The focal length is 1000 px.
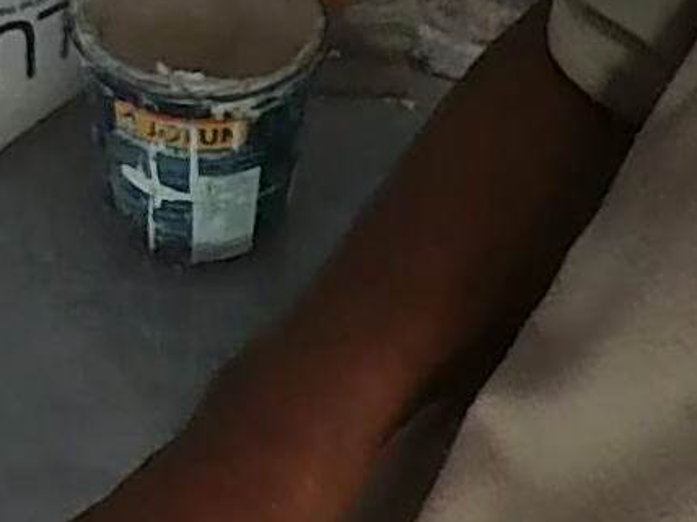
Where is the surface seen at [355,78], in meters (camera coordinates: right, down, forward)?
(0.006, -0.151, 0.822)

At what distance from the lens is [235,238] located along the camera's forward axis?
672 mm

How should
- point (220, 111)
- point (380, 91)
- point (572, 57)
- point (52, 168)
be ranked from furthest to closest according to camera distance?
point (380, 91), point (52, 168), point (220, 111), point (572, 57)

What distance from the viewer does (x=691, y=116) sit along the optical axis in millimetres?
224

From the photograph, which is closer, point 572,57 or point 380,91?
point 572,57

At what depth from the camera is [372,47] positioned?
32.25 inches

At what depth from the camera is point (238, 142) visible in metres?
0.60

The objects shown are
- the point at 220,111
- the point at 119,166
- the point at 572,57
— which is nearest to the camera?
the point at 572,57

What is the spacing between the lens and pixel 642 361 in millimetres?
215

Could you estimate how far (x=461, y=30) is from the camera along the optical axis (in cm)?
90.4

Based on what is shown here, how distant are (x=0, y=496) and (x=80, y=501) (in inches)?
1.78

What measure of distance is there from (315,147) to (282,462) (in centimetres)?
54.0

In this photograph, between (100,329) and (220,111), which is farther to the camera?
(100,329)

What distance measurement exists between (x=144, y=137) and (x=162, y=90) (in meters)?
0.05

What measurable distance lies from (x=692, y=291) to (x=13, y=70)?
569mm

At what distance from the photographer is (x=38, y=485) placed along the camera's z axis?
570mm

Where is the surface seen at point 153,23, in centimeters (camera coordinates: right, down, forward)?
(-13.2, -16.2, 66.3)

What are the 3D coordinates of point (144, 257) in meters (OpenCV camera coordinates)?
(-0.145, -0.002, 0.696)

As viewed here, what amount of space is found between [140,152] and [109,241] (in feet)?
0.37

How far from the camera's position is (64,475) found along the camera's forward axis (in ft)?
1.91

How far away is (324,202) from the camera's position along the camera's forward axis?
79.3 cm

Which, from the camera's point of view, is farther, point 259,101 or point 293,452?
point 259,101

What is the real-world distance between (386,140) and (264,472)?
1.893ft
